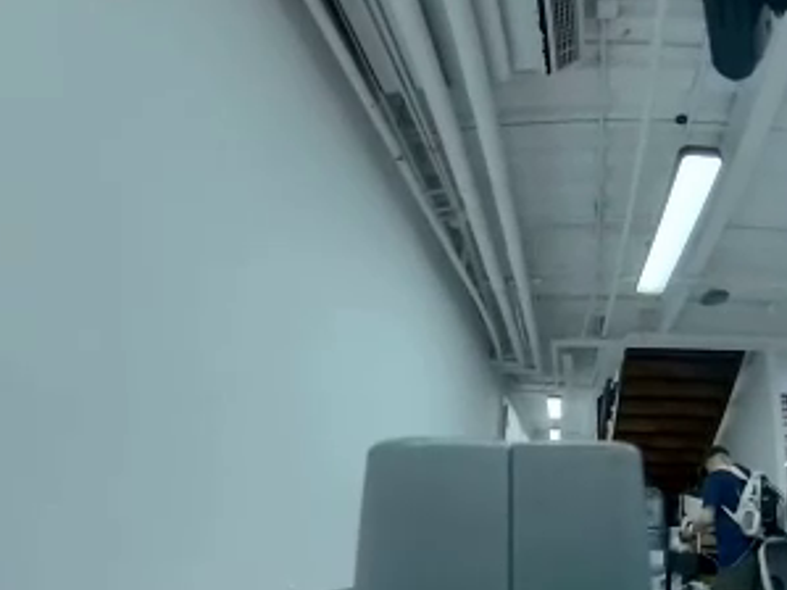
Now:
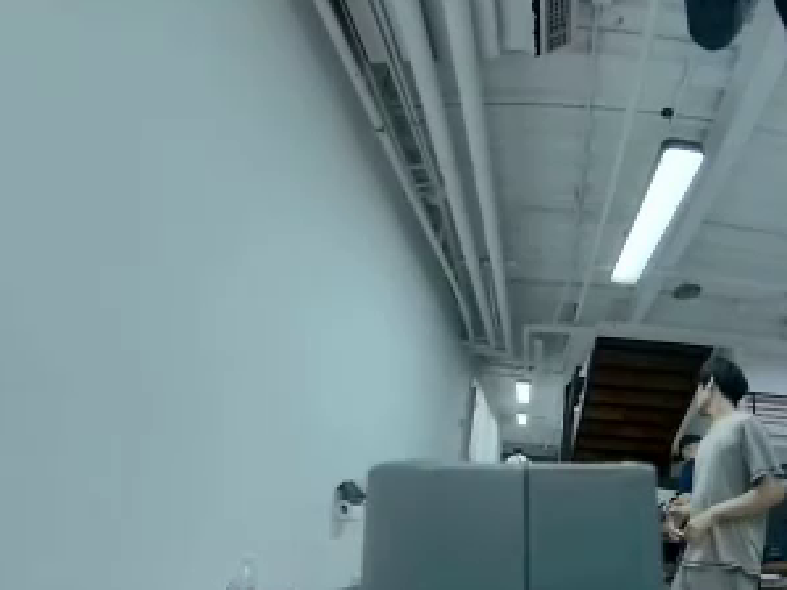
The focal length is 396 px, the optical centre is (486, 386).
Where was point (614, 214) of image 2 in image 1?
[636, 225]
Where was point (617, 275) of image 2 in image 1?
[643, 285]
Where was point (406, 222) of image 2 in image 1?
[430, 247]
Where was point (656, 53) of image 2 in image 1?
[666, 62]
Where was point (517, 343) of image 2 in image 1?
[546, 360]
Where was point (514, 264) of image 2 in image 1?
[539, 281]
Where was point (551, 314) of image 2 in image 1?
[579, 329]
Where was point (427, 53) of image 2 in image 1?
[440, 80]
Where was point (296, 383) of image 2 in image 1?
[330, 412]
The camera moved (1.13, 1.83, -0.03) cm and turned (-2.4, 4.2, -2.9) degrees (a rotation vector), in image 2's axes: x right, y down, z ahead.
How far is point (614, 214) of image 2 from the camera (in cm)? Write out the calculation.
Match in image 1: (636, 225)
Lens distortion: too large to triangulate
Depth by eye ≈ 242.4 cm
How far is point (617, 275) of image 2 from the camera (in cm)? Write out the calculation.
Match in image 1: (643, 285)
Lens distortion: too large to triangulate
Depth by eye ≈ 250.6 cm
